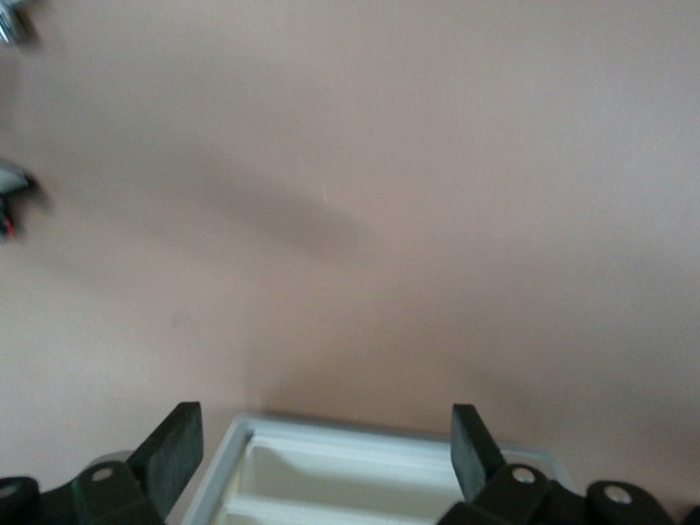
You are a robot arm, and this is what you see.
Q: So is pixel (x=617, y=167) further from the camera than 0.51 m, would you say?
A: No.
